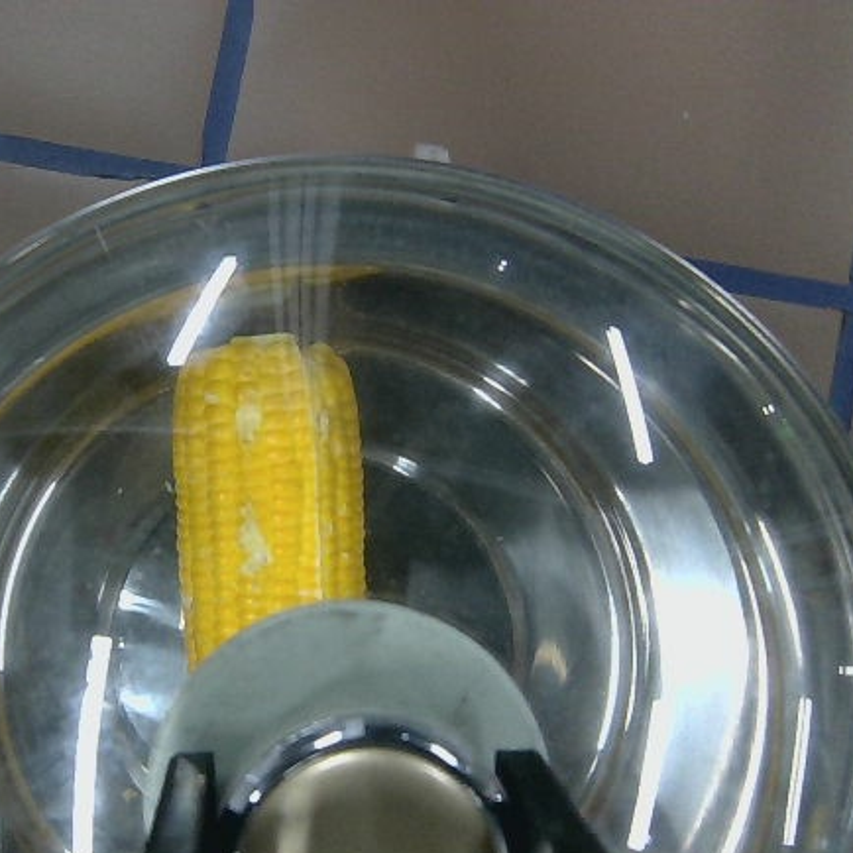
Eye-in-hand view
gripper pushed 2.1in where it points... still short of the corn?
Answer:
yes
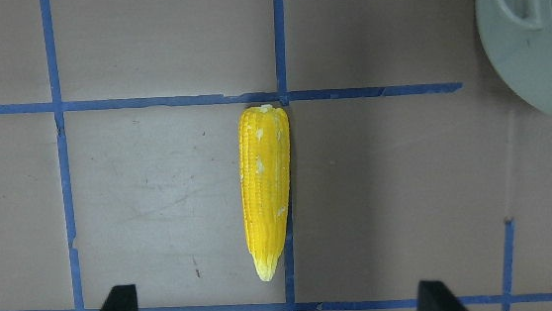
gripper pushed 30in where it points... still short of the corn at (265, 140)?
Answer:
no
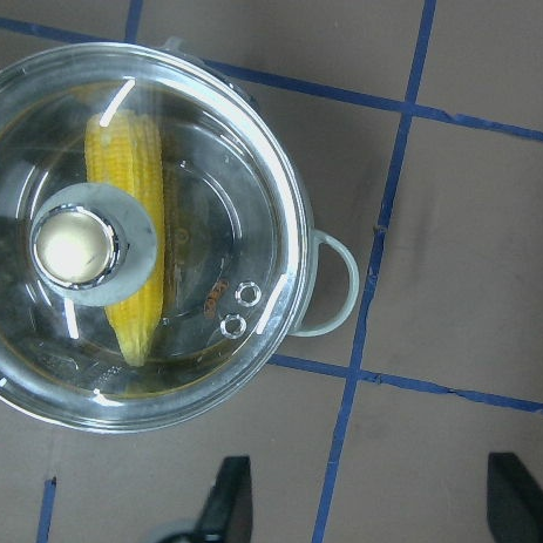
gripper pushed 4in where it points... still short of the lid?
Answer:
yes
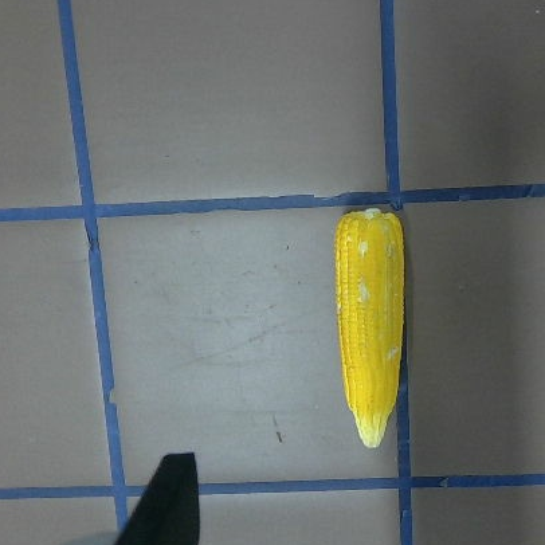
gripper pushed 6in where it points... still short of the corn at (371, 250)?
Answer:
yes
